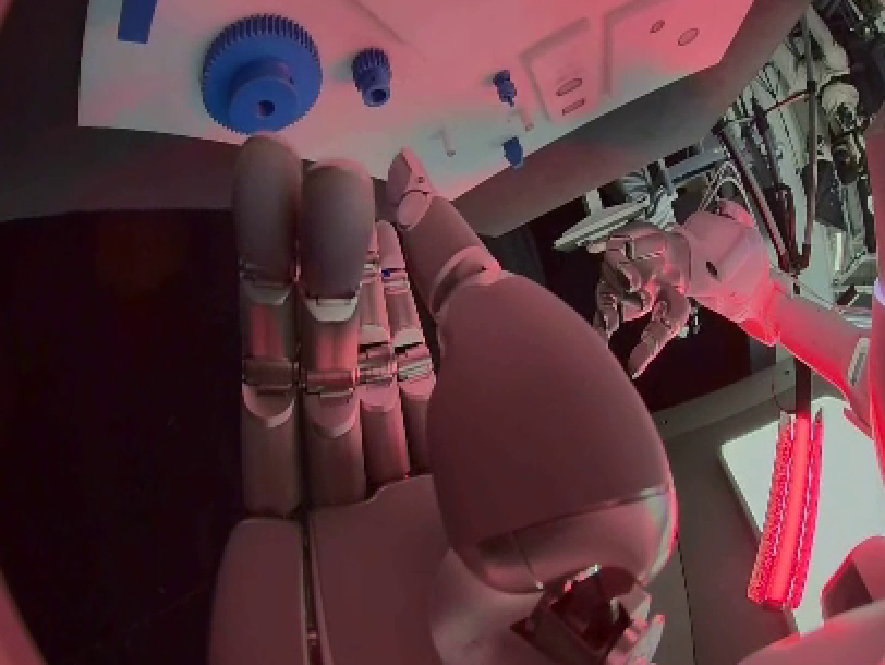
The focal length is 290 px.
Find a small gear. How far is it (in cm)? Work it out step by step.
Location: (373, 73)
Edge pixels: (371, 49), (371, 105)
Size in pixels = 105 - 49 = 56 px
Actual size ~ 2.6 cm
Distance = focal length * actual size / size in pixels = 290 * 2.6 / 56 = 13.5 cm
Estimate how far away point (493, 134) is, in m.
0.273
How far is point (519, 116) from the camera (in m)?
0.253
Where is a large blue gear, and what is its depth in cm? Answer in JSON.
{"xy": [262, 73], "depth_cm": 9.6}
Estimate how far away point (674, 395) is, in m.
2.393
